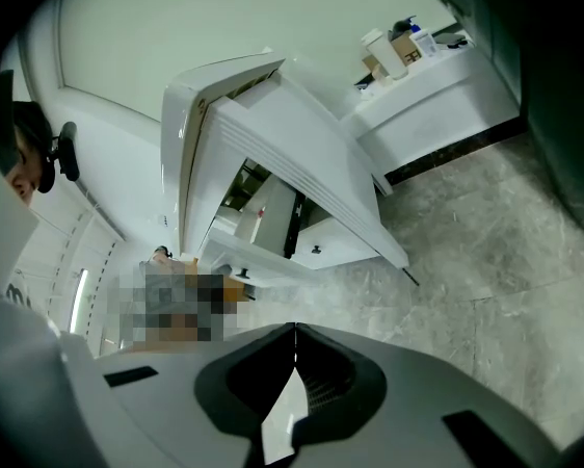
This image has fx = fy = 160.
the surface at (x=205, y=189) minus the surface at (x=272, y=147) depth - 4.5 in
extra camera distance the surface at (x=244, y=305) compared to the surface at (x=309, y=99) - 40.3 in
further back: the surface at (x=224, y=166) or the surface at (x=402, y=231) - the surface at (x=402, y=231)
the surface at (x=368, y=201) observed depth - 19.3 in
